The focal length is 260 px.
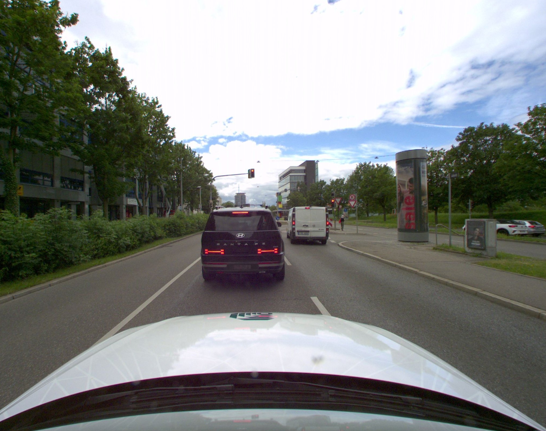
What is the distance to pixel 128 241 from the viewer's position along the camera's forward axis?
1042 centimetres

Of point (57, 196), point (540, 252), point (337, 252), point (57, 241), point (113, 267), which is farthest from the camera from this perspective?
point (57, 196)

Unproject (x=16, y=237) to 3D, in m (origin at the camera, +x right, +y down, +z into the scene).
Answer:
(-6.19, 0.53, 5.70)

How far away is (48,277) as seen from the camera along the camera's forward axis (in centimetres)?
627

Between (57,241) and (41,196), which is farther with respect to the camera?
(41,196)

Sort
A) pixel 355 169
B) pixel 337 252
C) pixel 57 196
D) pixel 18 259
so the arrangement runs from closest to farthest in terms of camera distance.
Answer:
pixel 18 259
pixel 337 252
pixel 57 196
pixel 355 169

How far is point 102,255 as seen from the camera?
9.36 metres

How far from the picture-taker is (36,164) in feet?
57.2

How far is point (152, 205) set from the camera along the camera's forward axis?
41269mm

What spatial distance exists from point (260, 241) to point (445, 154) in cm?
3948

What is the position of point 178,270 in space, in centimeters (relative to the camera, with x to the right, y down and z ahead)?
(-269, 154, 717)

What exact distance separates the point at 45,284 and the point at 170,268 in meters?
2.98

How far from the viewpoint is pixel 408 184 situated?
572 inches

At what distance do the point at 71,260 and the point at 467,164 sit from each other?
1640 inches

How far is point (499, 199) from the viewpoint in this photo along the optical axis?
36277mm

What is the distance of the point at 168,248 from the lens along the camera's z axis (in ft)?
42.6

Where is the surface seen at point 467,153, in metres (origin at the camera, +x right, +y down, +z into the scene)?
(24.22, -7.71, 35.54)

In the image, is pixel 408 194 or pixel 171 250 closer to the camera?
pixel 171 250

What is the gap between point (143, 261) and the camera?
8.99 metres

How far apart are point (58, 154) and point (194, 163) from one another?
3203 centimetres

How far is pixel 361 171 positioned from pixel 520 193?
121 feet

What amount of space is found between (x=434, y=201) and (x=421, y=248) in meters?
29.3

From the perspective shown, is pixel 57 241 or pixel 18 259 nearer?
pixel 18 259
